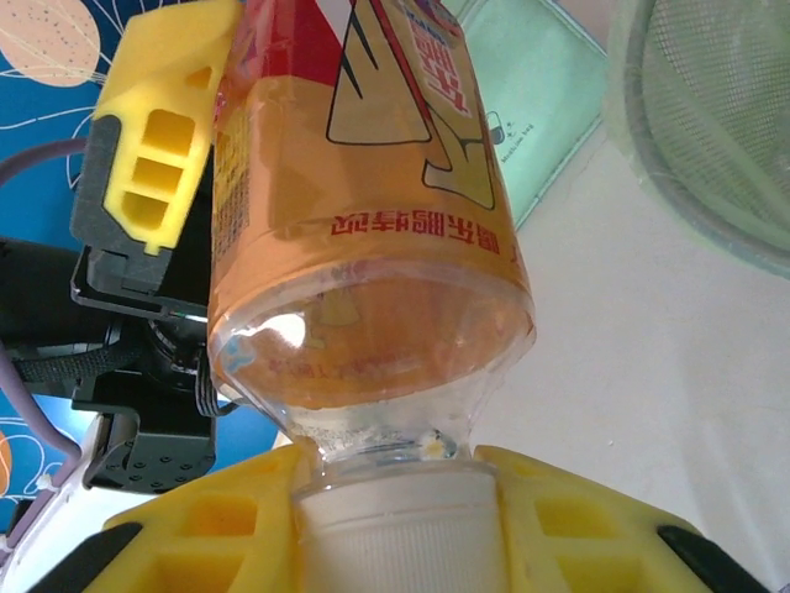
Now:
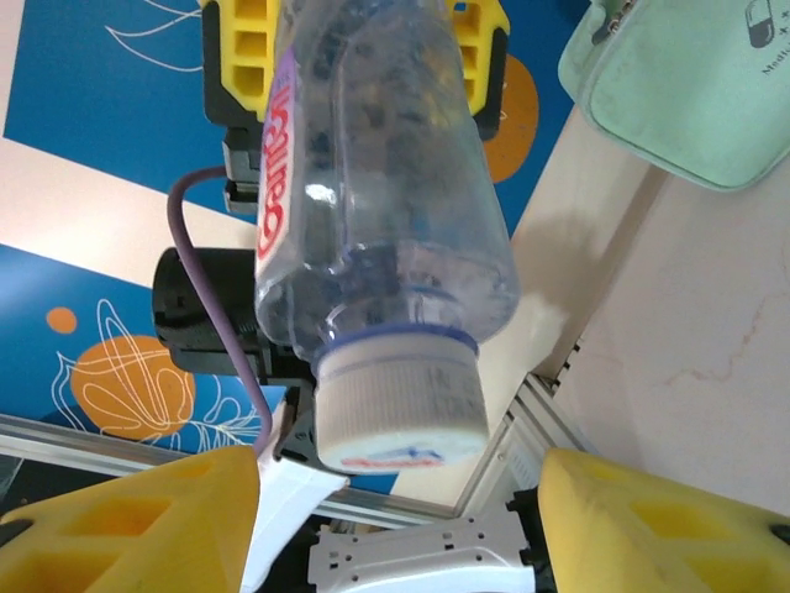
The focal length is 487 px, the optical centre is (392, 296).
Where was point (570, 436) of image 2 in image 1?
hidden
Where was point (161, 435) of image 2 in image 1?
out of view
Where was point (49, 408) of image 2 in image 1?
out of view
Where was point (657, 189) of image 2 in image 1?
hidden
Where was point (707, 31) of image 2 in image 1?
hidden
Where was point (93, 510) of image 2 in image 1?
on the gripper
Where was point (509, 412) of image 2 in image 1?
hidden
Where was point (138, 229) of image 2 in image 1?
out of view
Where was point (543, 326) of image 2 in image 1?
hidden
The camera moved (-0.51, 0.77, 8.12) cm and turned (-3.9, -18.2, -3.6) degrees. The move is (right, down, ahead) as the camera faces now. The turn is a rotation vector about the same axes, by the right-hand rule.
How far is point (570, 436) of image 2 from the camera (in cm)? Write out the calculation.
Match in image 1: hidden, so can't triangulate
Estimated depth ≈ 62.4 cm
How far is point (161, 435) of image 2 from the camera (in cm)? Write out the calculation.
Match in image 1: out of view, so can't triangulate
Estimated depth ≈ 68.5 cm
